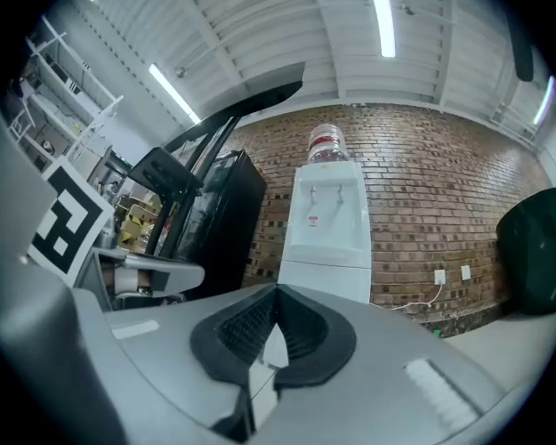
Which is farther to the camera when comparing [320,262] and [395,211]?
[395,211]

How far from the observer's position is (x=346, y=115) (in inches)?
48.03

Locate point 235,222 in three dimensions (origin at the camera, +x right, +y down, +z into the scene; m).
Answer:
(-0.256, -0.002, 0.785)

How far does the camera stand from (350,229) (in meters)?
0.441

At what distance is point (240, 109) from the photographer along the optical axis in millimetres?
503

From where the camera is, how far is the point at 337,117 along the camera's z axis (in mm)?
1247

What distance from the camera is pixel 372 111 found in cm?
112.1

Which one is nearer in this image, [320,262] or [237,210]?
[320,262]

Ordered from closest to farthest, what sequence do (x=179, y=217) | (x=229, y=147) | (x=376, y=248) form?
(x=179, y=217) → (x=376, y=248) → (x=229, y=147)

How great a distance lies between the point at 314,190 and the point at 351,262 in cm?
29.1

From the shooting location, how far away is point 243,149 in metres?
0.817

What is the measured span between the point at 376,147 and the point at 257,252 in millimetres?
1341

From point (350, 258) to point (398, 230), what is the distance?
1.970ft

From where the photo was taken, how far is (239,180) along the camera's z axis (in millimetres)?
801

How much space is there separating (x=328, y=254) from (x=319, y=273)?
0.064m

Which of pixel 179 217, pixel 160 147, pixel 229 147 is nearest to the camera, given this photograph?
pixel 160 147

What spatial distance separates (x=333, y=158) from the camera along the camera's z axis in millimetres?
621

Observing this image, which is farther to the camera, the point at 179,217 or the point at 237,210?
the point at 237,210

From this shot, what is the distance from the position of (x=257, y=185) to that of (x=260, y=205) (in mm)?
157

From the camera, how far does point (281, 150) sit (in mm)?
1290

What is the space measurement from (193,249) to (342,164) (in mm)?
788

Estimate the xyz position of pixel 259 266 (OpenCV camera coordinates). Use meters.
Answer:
(-0.128, 0.303, 0.895)

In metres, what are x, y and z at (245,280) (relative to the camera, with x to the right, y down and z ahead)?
(-0.230, 0.410, 0.888)
